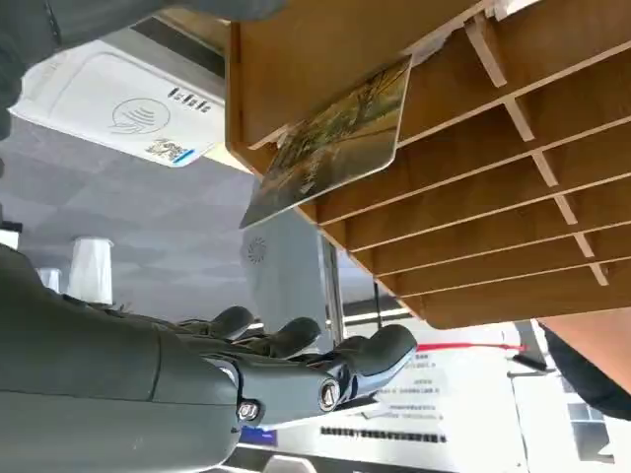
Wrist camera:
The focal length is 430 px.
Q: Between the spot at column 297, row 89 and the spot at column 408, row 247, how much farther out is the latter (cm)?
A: Approx. 6.8 cm.
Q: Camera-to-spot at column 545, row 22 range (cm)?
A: Approx. 12.7 cm.
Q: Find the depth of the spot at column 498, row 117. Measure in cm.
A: Approx. 15.8 cm.
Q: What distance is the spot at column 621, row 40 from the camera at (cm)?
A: Approx. 11.5 cm.
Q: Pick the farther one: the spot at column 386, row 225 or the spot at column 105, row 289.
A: The spot at column 105, row 289.
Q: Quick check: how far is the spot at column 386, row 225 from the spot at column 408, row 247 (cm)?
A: Approx. 2.5 cm.
